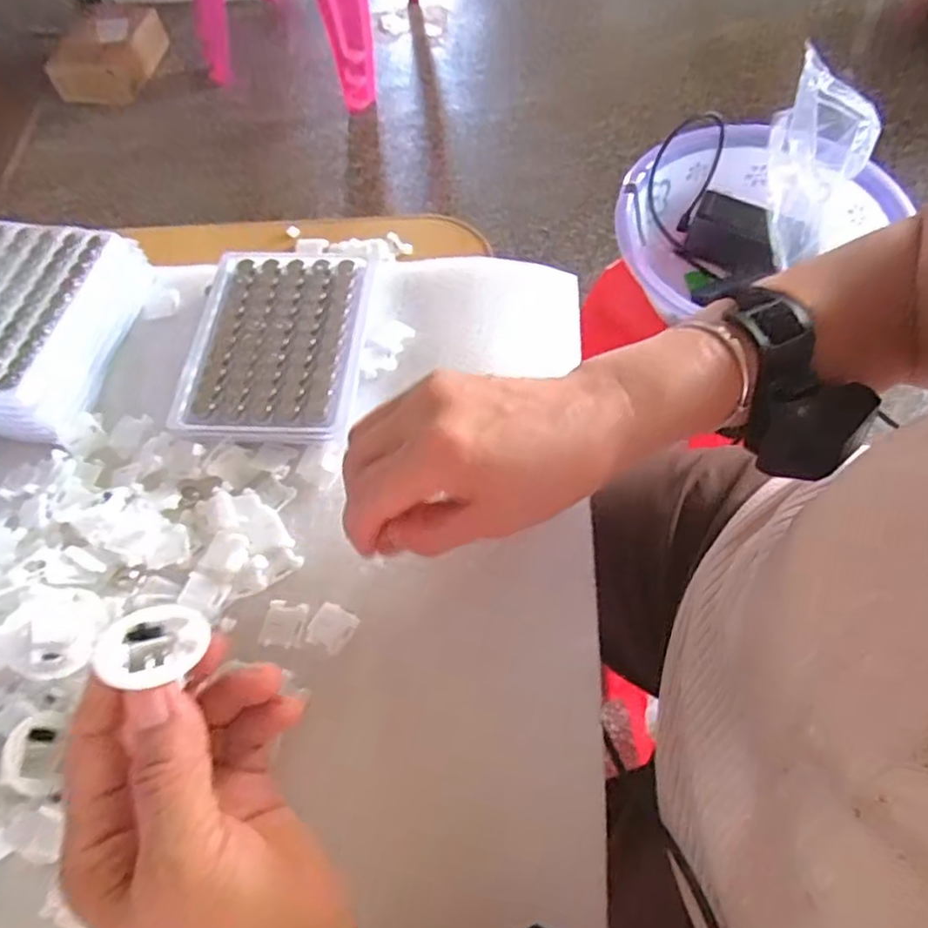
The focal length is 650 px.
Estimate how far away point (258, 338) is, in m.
0.37
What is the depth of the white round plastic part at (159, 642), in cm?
22.0
